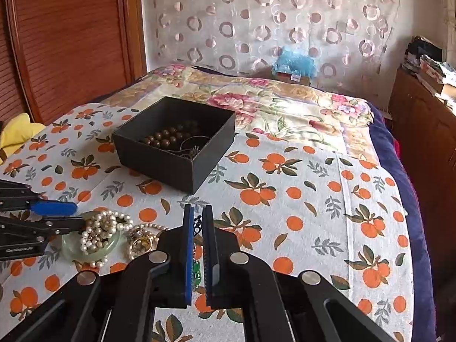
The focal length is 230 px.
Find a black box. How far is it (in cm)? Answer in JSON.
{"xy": [185, 174], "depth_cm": 26.1}
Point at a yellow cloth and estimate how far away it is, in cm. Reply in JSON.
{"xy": [19, 129], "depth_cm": 56.6}
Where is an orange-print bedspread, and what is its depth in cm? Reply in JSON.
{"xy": [301, 206], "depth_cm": 25.6}
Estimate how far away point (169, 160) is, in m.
0.26
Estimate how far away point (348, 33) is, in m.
1.39
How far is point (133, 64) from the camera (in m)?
1.37
